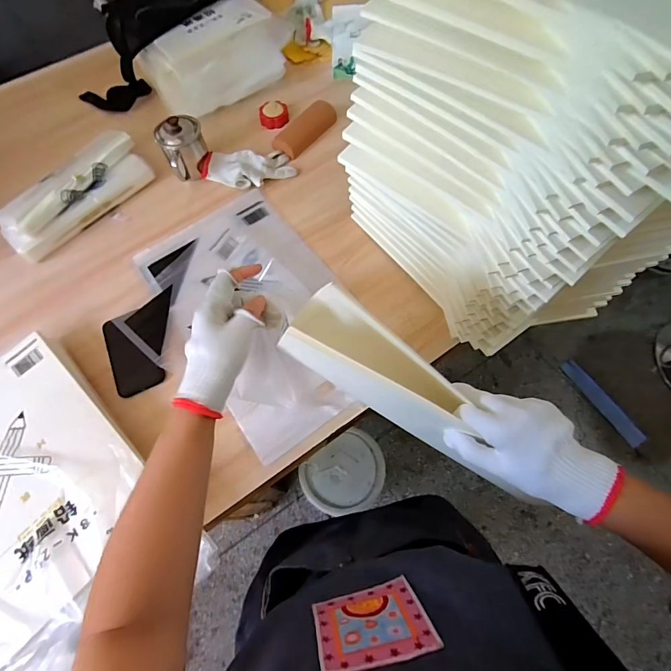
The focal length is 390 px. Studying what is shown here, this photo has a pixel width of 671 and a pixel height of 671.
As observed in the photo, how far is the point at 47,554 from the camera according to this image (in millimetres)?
482

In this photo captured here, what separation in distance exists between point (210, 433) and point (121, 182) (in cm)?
64.2

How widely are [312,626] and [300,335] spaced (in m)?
0.228

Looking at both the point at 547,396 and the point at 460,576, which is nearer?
the point at 460,576

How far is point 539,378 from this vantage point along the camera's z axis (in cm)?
135.6

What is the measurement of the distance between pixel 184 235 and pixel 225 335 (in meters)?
0.461

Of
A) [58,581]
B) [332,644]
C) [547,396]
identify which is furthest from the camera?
[547,396]

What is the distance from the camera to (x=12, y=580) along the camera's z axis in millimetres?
472

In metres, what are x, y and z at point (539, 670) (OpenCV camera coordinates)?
(0.120, 0.197, 0.226)

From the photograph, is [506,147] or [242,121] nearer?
[506,147]

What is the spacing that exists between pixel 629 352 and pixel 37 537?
5.455ft

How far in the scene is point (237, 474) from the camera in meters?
0.566

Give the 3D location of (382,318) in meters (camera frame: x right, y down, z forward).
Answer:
(0.082, -0.030, 0.669)

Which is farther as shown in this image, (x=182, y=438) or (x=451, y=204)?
(x=451, y=204)

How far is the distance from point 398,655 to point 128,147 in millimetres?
918

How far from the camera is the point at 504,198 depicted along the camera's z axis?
0.421m

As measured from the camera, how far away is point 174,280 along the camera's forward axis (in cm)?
70.5

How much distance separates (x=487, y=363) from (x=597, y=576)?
0.720m

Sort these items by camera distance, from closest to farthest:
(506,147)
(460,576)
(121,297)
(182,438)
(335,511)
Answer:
(460,576)
(182,438)
(506,147)
(121,297)
(335,511)

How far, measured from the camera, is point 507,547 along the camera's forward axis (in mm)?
1216

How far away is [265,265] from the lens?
721mm

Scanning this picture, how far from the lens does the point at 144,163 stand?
0.790 meters

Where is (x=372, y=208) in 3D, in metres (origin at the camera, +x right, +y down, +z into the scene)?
(0.063, -0.219, 0.664)
